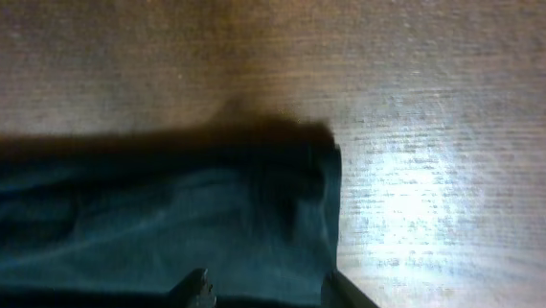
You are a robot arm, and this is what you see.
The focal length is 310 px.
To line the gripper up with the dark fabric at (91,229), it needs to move 2.9 inches left.
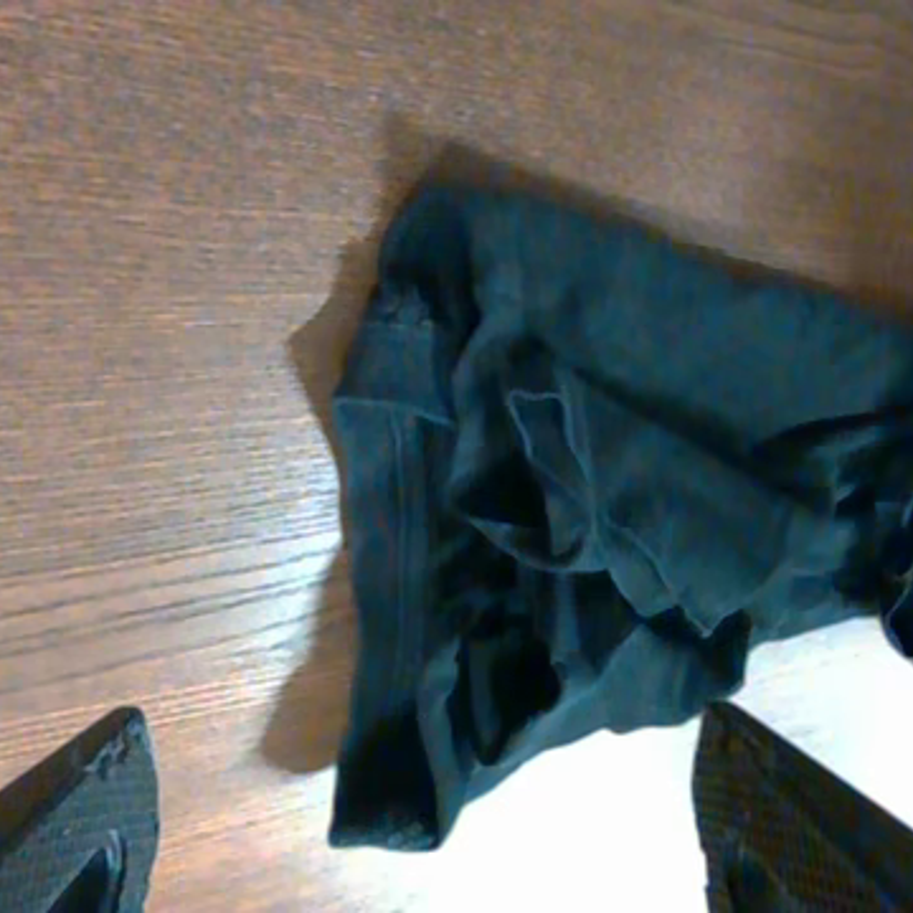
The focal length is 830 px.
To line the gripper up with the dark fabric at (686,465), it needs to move 2.9 inches right.
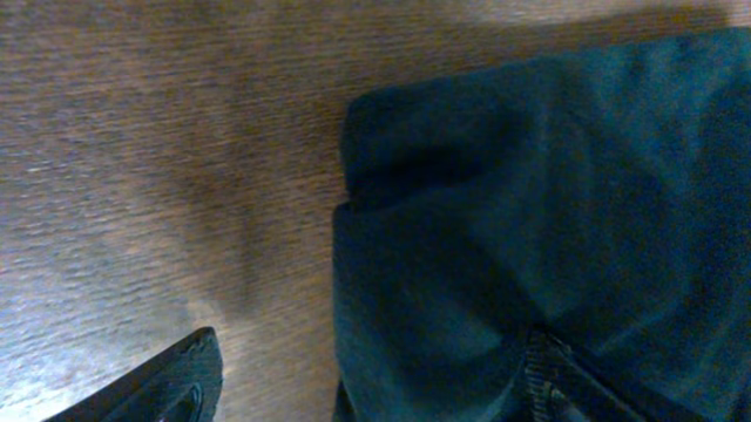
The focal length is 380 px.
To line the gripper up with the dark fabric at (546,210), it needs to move 2.3 inches right.
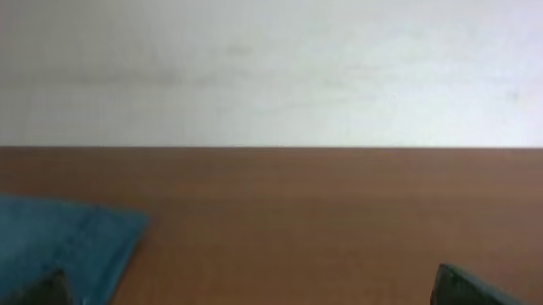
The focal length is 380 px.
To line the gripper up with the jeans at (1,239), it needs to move 10.5 inches left.
